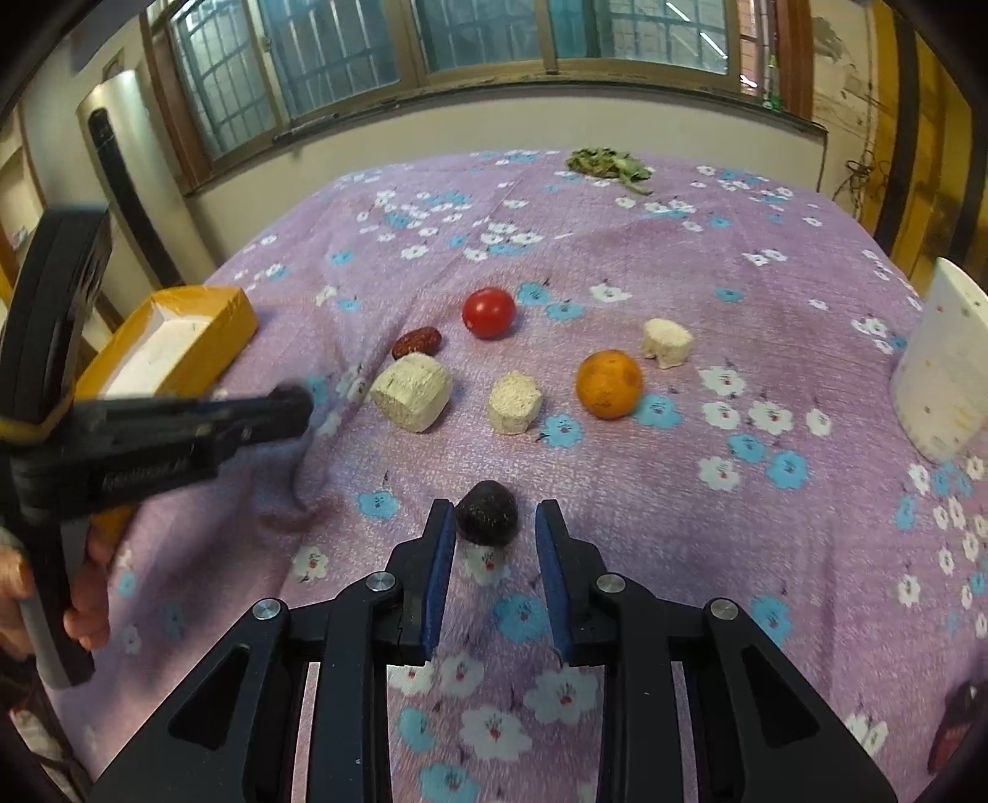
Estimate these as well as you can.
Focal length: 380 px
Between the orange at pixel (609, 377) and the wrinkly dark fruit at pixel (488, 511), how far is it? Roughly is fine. about 3 in
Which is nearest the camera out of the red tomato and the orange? the orange
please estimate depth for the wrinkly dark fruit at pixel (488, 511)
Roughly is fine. about 5 in
